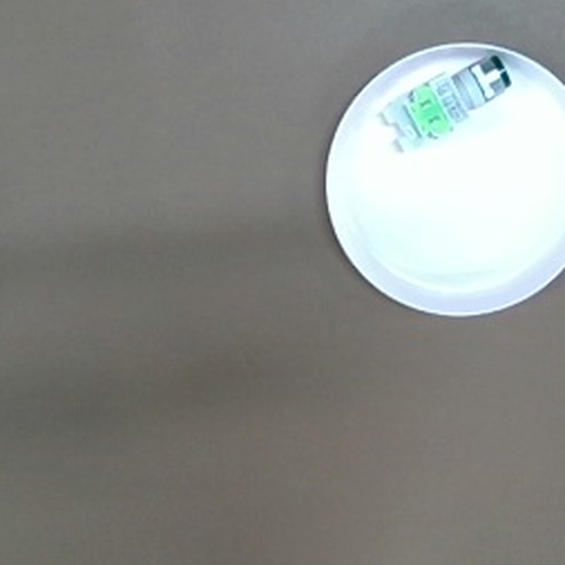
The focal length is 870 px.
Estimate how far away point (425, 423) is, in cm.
63.8
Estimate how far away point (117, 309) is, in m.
0.622
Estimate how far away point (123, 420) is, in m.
0.641
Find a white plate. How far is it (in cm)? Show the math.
Pixel: (461, 224)
Endpoints: (462, 43), (462, 313)
Span in the image = 313 − 43 = 270 px
Real span ≈ 18.2 cm
Depth = focal length × real span / span in the image = 870 × 18.2 / 270 = 58.6 cm
